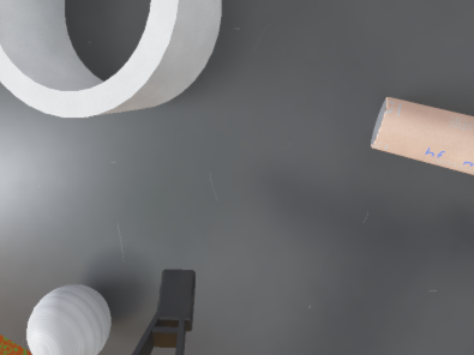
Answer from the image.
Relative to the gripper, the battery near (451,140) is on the right.
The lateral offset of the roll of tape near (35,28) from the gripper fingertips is 13.2 cm left.
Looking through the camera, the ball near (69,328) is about 19.3 cm away.
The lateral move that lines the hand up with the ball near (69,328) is 11.9 cm left.
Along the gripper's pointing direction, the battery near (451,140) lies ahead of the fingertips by 4.1 cm.
